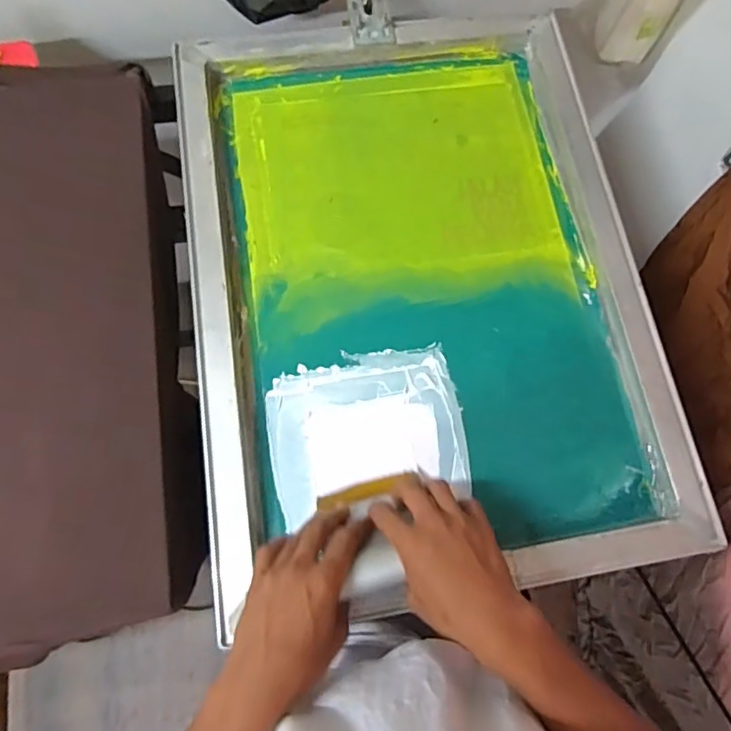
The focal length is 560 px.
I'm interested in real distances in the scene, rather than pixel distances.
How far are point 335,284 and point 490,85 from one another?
0.328 m

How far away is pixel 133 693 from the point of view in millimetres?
1260

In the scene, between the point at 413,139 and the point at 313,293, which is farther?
the point at 413,139

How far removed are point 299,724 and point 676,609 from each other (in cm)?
60.0

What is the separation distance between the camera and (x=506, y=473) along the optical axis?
548 millimetres

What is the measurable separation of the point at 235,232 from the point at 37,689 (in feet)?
3.824

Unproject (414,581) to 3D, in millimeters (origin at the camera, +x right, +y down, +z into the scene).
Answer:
(37, 158, 404)

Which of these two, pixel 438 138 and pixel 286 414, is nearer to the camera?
pixel 286 414

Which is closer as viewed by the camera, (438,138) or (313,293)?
(313,293)

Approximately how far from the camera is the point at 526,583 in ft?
1.620

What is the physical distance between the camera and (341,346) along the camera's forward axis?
59.5cm

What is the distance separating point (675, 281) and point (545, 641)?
0.683 metres

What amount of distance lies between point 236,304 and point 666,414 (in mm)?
454

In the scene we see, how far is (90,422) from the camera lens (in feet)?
2.026

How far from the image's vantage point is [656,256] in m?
0.909

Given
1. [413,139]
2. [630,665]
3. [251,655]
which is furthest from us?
[630,665]

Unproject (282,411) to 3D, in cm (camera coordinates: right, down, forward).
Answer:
(-8.2, 4.7, 57.3)

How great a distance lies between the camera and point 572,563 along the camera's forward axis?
19.66 inches

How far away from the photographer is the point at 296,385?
58.0 cm

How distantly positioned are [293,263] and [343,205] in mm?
92

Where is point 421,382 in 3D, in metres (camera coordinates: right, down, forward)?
(0.059, 0.018, 0.579)

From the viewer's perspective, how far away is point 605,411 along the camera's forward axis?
0.559 meters

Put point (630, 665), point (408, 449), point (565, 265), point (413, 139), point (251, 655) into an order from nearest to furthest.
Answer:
point (251, 655), point (408, 449), point (565, 265), point (413, 139), point (630, 665)
